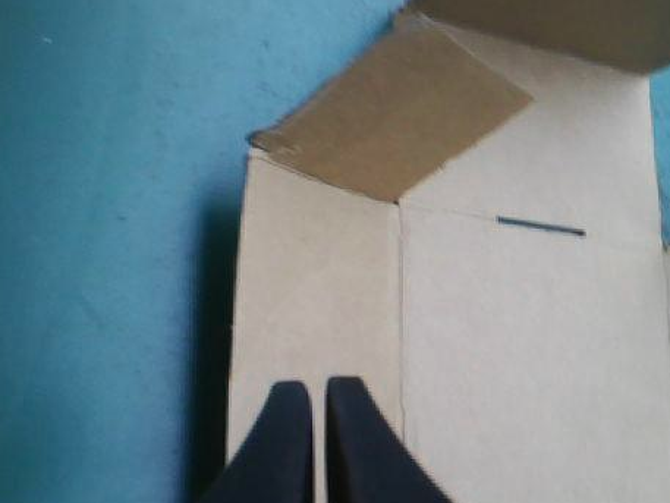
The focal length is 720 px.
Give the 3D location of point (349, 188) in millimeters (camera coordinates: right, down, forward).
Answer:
(7, -30, 345)

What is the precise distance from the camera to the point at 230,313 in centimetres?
31.2

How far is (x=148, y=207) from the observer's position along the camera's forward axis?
1.006ft

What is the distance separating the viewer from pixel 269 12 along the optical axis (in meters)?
0.349

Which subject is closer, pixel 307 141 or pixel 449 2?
pixel 307 141

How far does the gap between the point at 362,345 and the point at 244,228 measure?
3.21 inches

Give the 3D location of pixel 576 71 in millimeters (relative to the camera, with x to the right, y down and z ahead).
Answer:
(142, -106, 432)

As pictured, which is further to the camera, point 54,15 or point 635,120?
point 635,120

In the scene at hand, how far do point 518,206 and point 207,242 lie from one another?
0.175 meters

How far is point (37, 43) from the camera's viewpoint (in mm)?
298

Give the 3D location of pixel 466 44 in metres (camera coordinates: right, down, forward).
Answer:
(0.072, -0.113, 0.400)

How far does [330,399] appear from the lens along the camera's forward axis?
4.25 inches

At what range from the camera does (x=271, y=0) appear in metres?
0.351

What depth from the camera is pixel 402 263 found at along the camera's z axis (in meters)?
0.358

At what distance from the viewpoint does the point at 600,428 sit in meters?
0.393

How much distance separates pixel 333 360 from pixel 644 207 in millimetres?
223

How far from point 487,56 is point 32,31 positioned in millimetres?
236

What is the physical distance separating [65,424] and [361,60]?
0.586ft

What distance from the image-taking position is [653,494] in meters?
0.401

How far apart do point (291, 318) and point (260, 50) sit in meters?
0.128

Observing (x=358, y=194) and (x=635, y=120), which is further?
(x=635, y=120)
